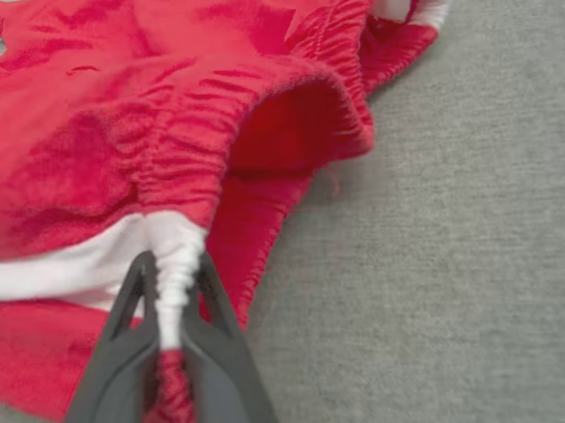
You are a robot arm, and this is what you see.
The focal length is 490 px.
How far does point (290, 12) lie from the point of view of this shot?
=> approximately 0.194m
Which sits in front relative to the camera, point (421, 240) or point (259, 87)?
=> point (259, 87)
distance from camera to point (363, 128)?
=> approximately 0.145m
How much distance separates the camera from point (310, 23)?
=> approximately 0.182m
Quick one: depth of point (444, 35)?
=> approximately 0.197m
